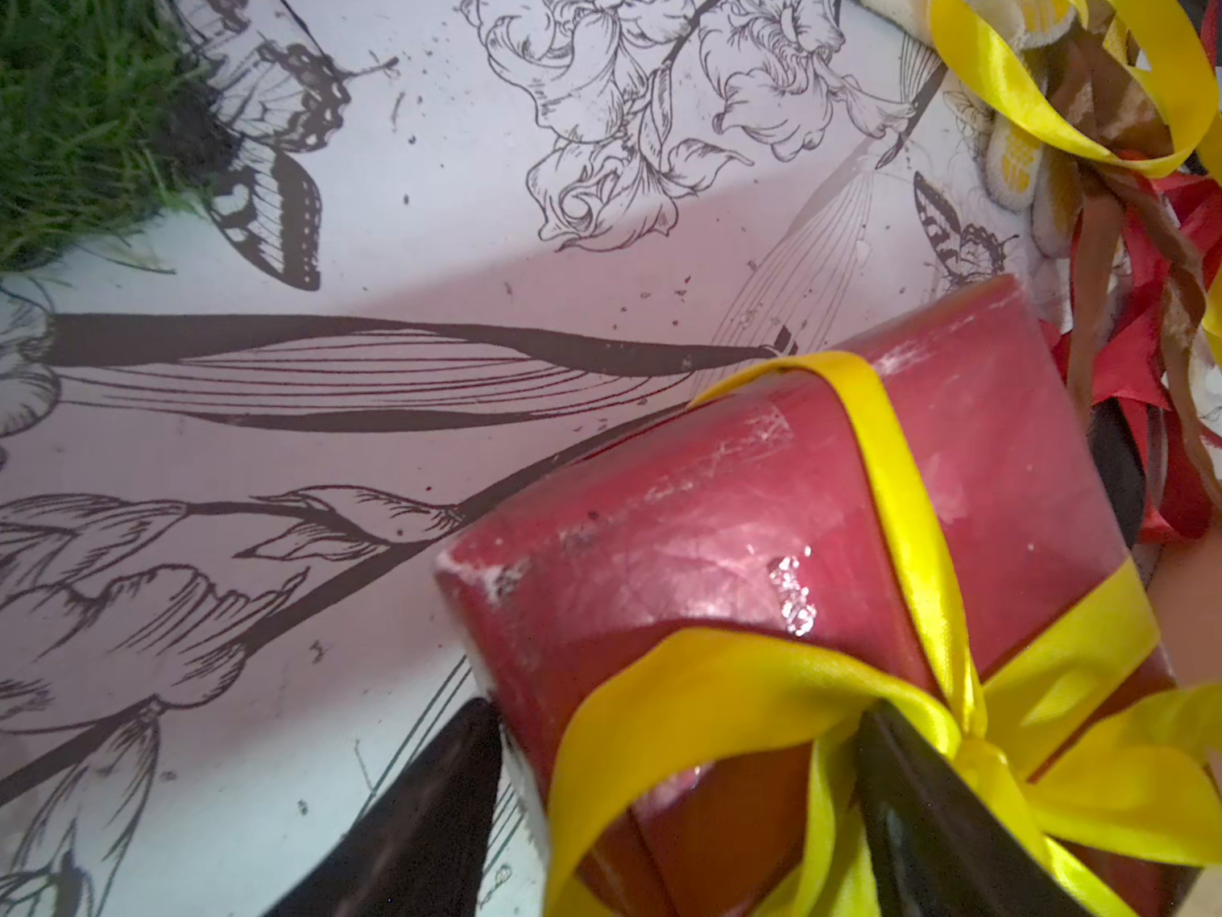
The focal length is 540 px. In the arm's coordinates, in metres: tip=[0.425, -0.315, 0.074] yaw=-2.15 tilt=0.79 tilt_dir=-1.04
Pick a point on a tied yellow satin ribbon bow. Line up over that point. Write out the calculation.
Tied yellow satin ribbon bow: pixel (726, 693)
Where the gripper would land: (682, 730)
Error right in the picture ≈ -0.002 m
Error up in the picture ≈ 0.010 m
Picture right, in the arm's axes = (cos(yaw), sin(yaw)) = (cos(-2.15), sin(-2.15)) = (-0.547, -0.837)
Picture up, in the arm's axes = (-sin(yaw), cos(yaw)) = (0.837, -0.547)
Move = error right · picture right + error up · picture up = -0.002 · (-0.547, -0.837) + 0.010 · (0.837, -0.547) = (0.009, -0.004) m
Target = tip + move = (0.425, -0.315) + (0.009, -0.004) = (0.434, -0.319) m
Length of the move = √(0.009² + (-0.004)²) = 0.010 m
Lined up before moving (within 0.02 m)? 0.010 < 0.02, so yes
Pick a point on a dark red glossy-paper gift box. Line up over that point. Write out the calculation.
Dark red glossy-paper gift box: pixel (716, 522)
Where the gripper would land: (682, 730)
Error right in the picture ≈ -0.001 m
Error up in the picture ≈ 0.033 m
Picture right, in the arm's axes = (cos(yaw), sin(yaw)) = (cos(-2.15), sin(-2.15)) = (-0.547, -0.837)
Picture up, in the arm's axes = (-sin(yaw), cos(yaw)) = (0.837, -0.547)
Move = error right · picture right + error up · picture up = -0.001 · (-0.547, -0.837) + 0.033 · (0.837, -0.547) = (0.028, -0.017) m
Target = tip + move = (0.425, -0.315) + (0.028, -0.017) = (0.453, -0.332) m
Length of the move = √(0.028² + (-0.017)²) = 0.033 m
Lined up before moving (within 0.02 m)? 0.033 ≥ 0.02, so no
